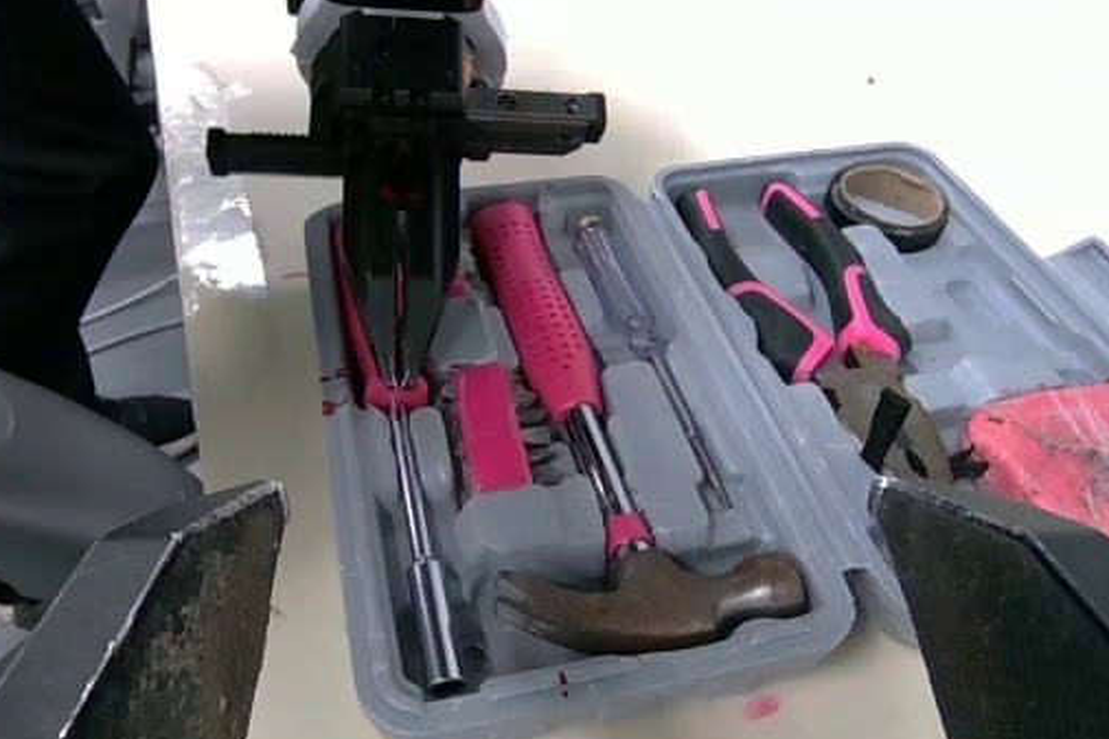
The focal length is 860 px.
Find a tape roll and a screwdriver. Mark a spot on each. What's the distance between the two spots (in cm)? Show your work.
Tape roll: at (886, 196), depth: about 32.1 cm
Screwdriver: at (641, 347), depth: about 26.9 cm
Offset in the image plane: about 12.0 cm
Depth offset = 32.1 - 26.9 = 5.2 cm
Total distance = sqrt(offset in the image plane^2 + depth offset^2) = sqrt(12.0^2 + 5.2^2) = 13.1 cm
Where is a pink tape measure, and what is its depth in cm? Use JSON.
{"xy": [1092, 470], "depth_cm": 22.6}
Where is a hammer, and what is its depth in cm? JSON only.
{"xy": [649, 601], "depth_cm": 20.4}
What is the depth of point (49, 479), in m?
0.348
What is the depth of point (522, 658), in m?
0.209
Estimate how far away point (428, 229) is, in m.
0.245
